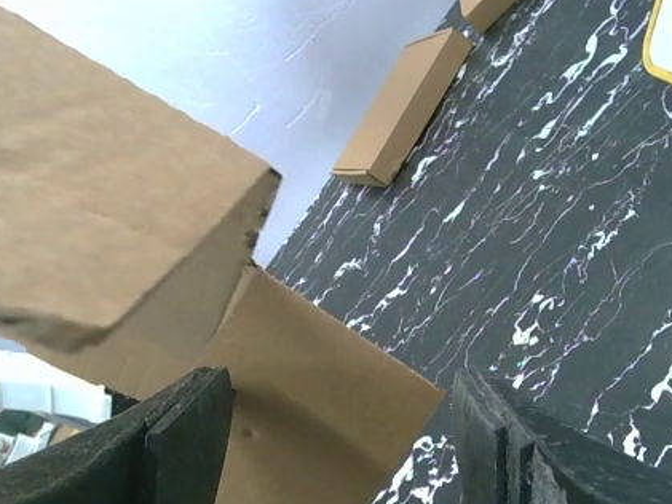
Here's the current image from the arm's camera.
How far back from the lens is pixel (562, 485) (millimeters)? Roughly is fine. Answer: 71mm.
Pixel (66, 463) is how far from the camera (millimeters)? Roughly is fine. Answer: 84mm.
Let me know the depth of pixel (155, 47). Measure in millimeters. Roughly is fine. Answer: 884mm.
